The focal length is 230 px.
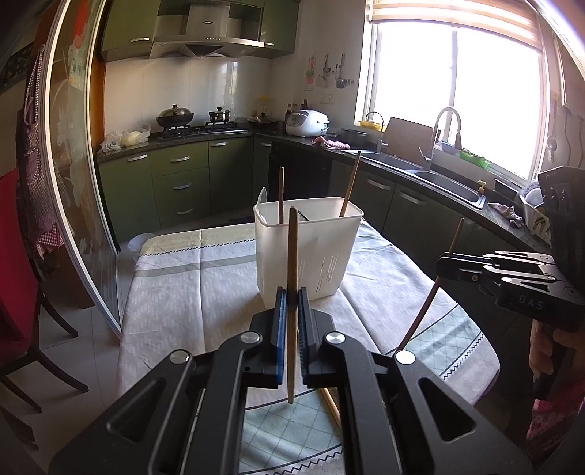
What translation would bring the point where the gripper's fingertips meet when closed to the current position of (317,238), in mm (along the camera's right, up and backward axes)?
(35, 36, -157)

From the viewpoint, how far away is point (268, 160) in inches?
64.58

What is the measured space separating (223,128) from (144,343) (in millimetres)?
1893

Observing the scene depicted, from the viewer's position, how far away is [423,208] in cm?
83.1

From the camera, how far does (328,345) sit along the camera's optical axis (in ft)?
0.243

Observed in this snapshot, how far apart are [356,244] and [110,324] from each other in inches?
43.64

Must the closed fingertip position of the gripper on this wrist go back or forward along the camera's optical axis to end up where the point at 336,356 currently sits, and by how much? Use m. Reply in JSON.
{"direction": "back", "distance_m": 0.059}

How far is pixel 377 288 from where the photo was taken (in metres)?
0.400

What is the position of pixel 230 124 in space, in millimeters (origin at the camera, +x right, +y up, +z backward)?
(-536, 1026, -1773)

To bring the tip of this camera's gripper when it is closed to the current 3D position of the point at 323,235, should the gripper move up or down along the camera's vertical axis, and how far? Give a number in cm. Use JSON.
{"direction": "up", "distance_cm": 4.0}

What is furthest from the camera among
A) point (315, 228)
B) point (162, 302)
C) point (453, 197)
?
point (453, 197)

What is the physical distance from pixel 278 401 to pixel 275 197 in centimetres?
158.9

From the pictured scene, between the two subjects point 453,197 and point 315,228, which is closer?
point 315,228

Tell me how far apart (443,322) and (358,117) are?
1688mm

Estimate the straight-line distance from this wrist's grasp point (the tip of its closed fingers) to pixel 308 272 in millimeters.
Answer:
192

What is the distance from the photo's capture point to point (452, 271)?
0.502ft

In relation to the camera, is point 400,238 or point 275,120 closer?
point 400,238

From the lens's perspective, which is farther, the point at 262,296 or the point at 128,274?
the point at 128,274

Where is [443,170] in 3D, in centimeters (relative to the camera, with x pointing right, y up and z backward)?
(96.0, 43.2, -113.2)

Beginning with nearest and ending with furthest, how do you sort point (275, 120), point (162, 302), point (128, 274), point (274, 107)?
point (162, 302) → point (128, 274) → point (275, 120) → point (274, 107)

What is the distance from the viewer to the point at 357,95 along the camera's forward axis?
4.776 feet

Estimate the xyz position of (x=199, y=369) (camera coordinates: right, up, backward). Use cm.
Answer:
(-3.2, -4.6, -6.6)

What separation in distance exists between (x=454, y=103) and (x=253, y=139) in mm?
1578

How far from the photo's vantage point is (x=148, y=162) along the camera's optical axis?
1.315 metres

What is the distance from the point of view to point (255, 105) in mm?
2098

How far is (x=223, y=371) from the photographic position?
0.061 meters
